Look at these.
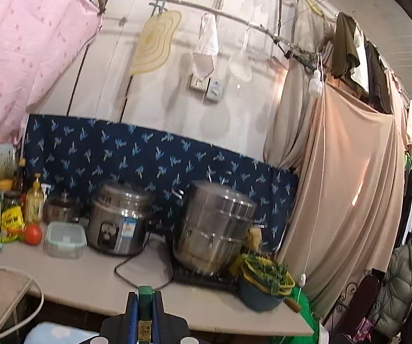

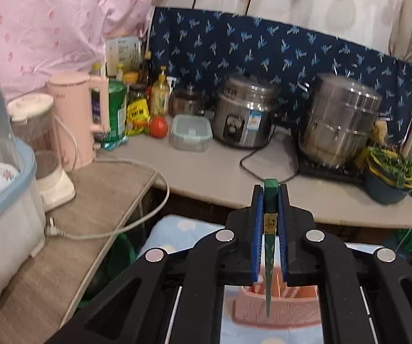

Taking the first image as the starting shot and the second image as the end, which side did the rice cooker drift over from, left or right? left
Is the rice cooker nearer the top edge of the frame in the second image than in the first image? yes
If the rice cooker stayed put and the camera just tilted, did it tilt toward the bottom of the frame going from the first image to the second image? yes
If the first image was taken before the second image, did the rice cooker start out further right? no
